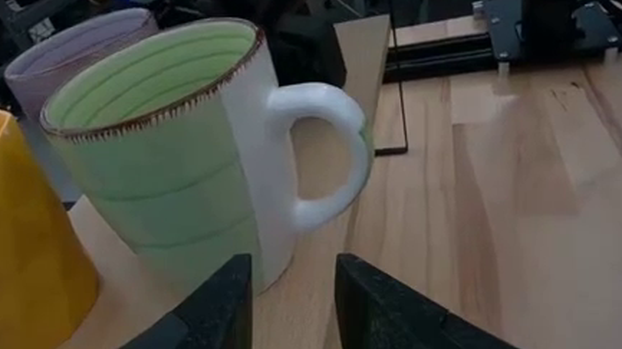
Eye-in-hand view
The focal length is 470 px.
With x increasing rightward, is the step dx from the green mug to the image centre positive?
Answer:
yes
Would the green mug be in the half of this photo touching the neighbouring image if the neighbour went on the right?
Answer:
no
